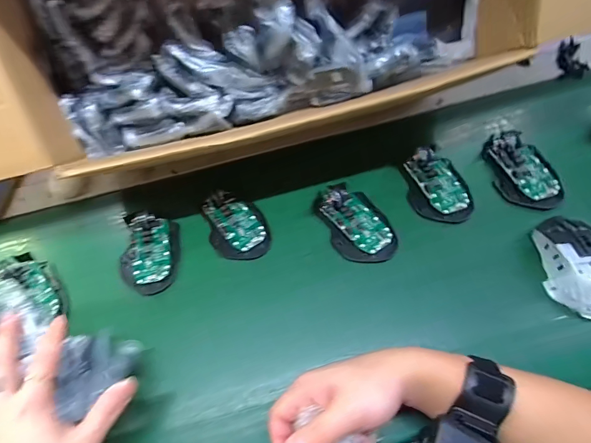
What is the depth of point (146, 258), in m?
0.432
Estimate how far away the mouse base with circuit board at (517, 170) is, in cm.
45.5
